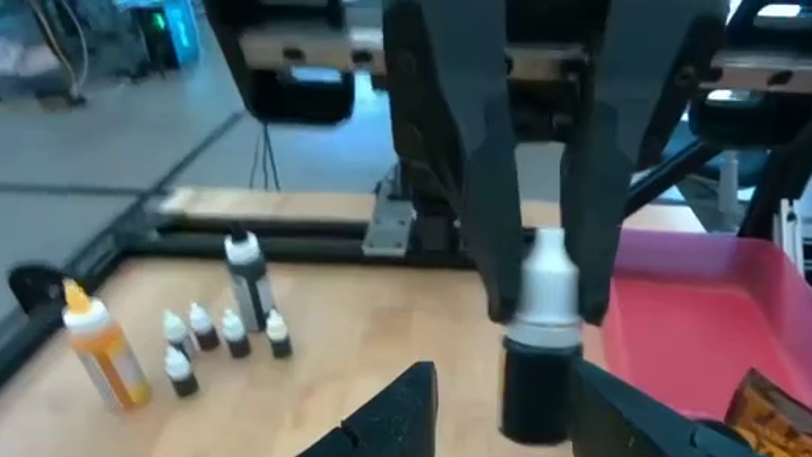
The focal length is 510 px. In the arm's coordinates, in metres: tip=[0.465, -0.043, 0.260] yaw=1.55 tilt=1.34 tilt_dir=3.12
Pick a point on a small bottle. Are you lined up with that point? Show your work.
Small bottle: at (536, 371)
Spot straight below the gripper: (497, 377)
Gap right in the image ≈ 0.008 m
Gap up in the image ≈ -0.001 m
Image right, in the arm's axes = (cos(yaw), sin(yaw)) = (cos(1.55), sin(1.55)) = (0.021, 1.000)
Image up, in the arm's axes = (-sin(yaw), cos(yaw)) = (-1.000, 0.021)
Move = gap right × image right + gap up × image up = 0.008 × (0.021, 1.000) + (-0.001) × (-1.000, 0.021) = (0.001, 0.008) m
Target = tip + move = (0.465, -0.043) + (0.001, 0.008) = (0.466, -0.035) m
Distance to move = √(0.001² + 0.008²) = 0.008 m
Lined up (within 0.02 m)? 0.008 < 0.02, so yes
